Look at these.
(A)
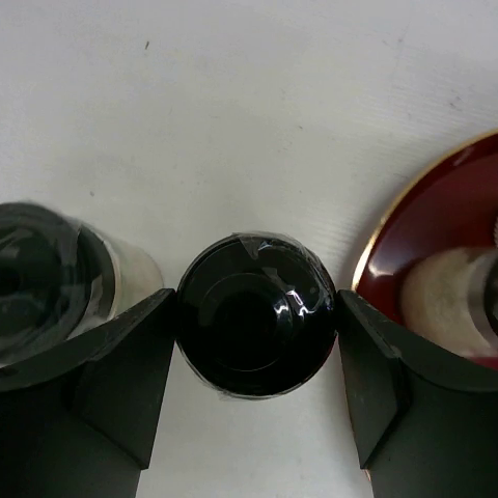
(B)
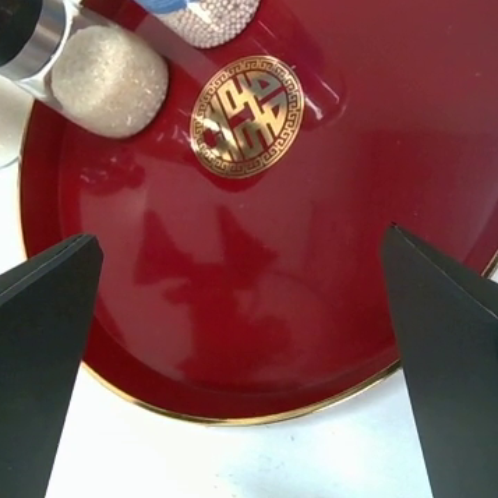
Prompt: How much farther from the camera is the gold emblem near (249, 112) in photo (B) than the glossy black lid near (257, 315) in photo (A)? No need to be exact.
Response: 0.17m

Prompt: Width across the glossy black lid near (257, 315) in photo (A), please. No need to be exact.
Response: Approximately 0.05m

